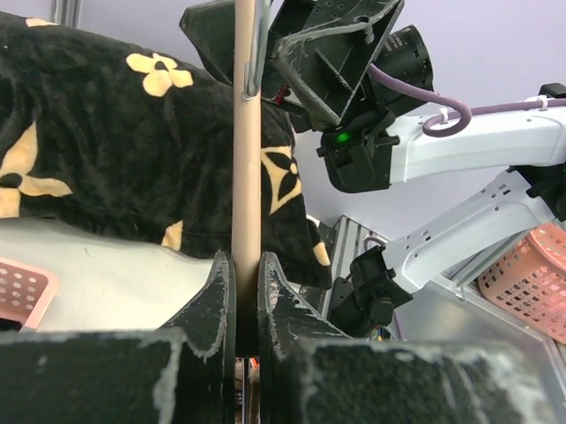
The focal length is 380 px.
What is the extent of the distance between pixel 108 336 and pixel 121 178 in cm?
50.4

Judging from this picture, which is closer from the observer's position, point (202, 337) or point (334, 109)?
point (202, 337)

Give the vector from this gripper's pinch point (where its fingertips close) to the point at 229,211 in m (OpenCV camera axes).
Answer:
(-0.069, -0.020, 0.423)

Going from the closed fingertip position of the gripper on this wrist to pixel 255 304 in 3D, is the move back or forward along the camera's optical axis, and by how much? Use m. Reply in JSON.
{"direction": "back", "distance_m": 0.056}

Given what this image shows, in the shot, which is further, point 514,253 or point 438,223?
point 514,253

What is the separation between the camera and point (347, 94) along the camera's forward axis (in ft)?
0.854

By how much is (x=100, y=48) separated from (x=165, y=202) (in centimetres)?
23.2

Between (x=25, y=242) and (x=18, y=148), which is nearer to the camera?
(x=18, y=148)

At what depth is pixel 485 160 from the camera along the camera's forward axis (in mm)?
411

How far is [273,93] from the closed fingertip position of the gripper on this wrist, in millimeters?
163

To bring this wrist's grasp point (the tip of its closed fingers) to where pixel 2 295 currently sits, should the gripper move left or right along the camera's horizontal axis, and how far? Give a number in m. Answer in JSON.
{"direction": "left", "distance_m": 0.292}

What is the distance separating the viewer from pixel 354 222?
2.906 feet

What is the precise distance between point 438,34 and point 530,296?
0.570 meters

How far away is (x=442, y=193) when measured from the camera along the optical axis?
816 mm

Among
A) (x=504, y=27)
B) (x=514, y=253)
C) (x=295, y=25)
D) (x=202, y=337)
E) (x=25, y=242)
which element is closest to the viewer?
(x=202, y=337)

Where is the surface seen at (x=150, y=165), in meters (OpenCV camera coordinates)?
(-0.181, -0.063, 0.508)

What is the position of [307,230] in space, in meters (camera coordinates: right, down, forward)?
(0.037, 0.029, 0.610)

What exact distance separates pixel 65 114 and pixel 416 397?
50.8 cm

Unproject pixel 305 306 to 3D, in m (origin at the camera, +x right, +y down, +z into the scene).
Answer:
(0.005, 0.023, 0.093)

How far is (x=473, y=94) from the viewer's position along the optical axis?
699mm

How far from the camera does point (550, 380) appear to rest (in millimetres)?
768

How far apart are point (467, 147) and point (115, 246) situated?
1.534ft

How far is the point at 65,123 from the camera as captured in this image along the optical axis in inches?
17.33

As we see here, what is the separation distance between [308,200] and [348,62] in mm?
634

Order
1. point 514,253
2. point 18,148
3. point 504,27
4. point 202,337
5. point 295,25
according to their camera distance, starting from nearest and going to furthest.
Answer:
point 202,337
point 295,25
point 18,148
point 504,27
point 514,253

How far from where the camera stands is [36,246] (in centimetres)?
48.3

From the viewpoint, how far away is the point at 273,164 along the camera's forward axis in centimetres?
57.3
